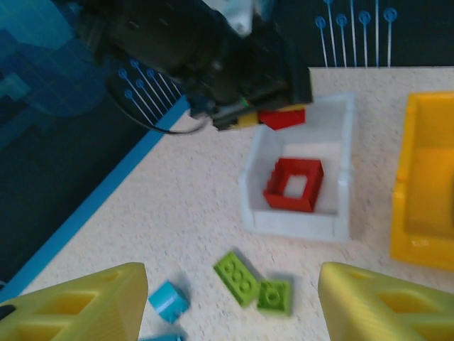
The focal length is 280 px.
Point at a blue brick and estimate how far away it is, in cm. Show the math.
Pixel: (169, 299)
Endpoints: (157, 289), (181, 313)
Apparent size = sqrt((181 - 157)^2 + (313 - 289)^2) = 34 px
Real size: about 4.1 cm
Distance = focal length * real size / apparent size = 280 * 4.1 / 34 = 33.8 cm
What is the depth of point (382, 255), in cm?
28.8
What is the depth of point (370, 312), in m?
0.061
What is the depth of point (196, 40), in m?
0.171
